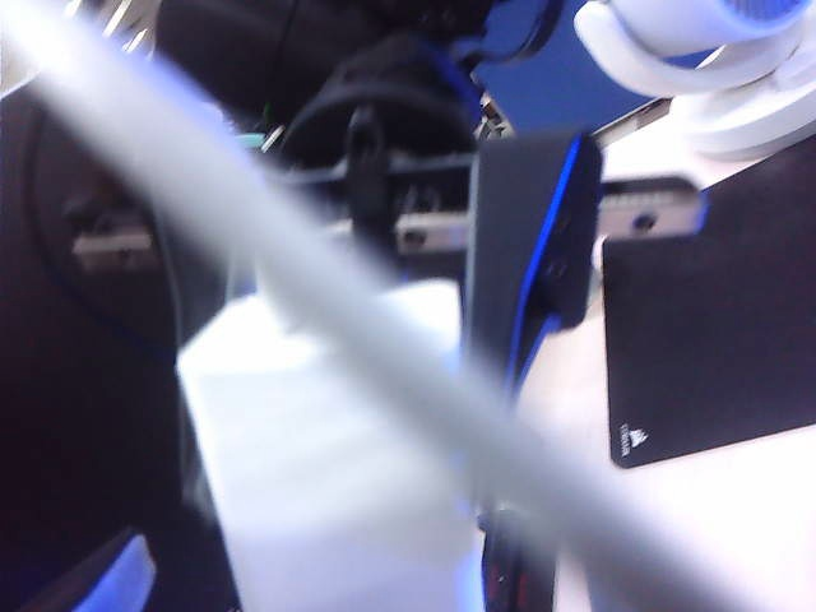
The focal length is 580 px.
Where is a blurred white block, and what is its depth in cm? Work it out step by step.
Position in the image: (333, 446)
Edge pixels: (213, 494), (416, 439)
Apparent size = sqrt((416 - 213)**2 + (494 - 439)**2) = 210 px
Actual size ~ 3.3 cm
Distance from the camera = focal length * actual size / apparent size = 580 * 3.3 / 210 = 9.1 cm
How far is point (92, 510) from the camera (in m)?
0.323
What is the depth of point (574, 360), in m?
0.600
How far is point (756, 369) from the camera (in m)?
0.447
